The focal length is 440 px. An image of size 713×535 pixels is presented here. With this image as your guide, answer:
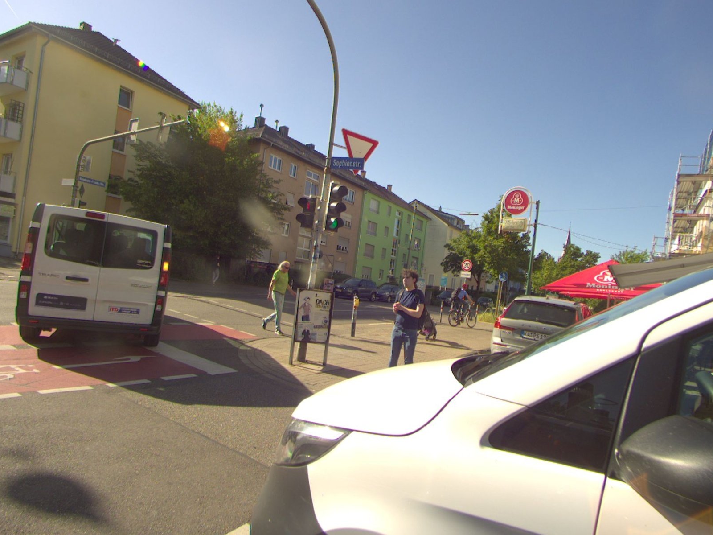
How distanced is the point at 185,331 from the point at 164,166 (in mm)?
19550

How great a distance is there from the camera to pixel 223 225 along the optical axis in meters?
25.2

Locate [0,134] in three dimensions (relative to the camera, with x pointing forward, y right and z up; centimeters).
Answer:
(2374, -1899, 675)

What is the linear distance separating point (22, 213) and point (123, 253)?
23683mm

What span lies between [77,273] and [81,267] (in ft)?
0.31

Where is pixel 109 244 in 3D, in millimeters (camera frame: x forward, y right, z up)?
(6225, -3486, 298)

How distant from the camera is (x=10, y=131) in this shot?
24.1 metres

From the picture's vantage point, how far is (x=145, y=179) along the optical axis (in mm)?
25547

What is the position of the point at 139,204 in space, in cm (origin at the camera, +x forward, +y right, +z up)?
(2451, -1210, 333)

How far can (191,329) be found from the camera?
375 inches

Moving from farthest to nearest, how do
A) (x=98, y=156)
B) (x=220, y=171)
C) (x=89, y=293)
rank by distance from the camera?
(x=98, y=156), (x=220, y=171), (x=89, y=293)

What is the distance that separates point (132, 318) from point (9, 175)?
26.2 metres

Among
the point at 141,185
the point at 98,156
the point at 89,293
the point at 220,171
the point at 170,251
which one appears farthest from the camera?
the point at 98,156

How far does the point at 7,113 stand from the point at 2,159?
2.67 metres

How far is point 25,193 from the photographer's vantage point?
2443cm

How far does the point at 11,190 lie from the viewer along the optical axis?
79.7 ft

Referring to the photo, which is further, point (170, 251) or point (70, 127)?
point (70, 127)

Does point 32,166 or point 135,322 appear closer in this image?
point 135,322

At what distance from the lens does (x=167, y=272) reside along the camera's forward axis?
6605 mm

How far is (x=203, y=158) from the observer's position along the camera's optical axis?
1043 inches

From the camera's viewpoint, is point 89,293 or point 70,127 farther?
point 70,127

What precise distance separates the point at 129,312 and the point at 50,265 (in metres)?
1.12

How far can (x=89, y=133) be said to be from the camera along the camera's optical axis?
27.0 m
